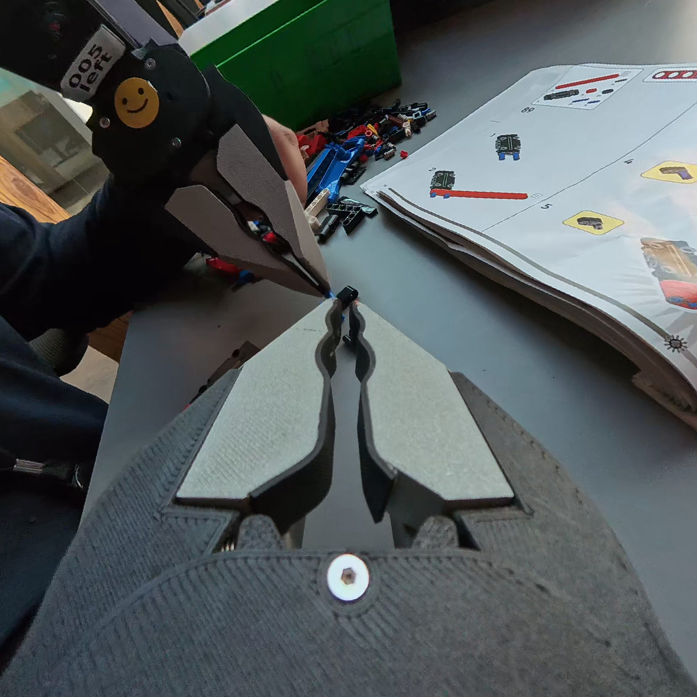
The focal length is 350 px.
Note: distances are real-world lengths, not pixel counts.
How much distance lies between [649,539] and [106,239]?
16.42 inches

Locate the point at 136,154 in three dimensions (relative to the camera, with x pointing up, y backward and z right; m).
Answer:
(0.108, -0.188, -0.117)

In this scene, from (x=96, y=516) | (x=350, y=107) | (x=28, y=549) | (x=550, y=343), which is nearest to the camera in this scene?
(x=96, y=516)

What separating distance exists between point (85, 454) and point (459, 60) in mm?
531

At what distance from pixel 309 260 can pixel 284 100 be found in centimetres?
32.1

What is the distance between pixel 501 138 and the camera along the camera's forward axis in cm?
26.2

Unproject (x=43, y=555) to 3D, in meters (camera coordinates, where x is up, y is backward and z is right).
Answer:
(-0.127, -0.217, -0.187)

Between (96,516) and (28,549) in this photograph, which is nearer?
(96,516)

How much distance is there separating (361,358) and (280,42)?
0.411m

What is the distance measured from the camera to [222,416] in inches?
3.21

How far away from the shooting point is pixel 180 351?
28.2 centimetres

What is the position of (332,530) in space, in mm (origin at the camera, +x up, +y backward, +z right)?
(-83, -161, -7)

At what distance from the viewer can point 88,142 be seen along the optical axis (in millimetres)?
3755

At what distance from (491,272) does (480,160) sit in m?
0.117

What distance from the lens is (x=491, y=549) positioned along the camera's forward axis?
2.28 inches

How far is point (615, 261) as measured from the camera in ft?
0.485

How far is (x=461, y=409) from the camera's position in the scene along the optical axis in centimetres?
8.4

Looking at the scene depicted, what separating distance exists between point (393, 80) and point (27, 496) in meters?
0.518

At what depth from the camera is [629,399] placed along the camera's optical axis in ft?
0.473

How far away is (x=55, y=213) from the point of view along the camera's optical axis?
0.793 m

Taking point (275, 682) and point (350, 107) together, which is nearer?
point (275, 682)

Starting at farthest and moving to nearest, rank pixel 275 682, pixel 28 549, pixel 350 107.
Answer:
pixel 350 107 > pixel 28 549 > pixel 275 682
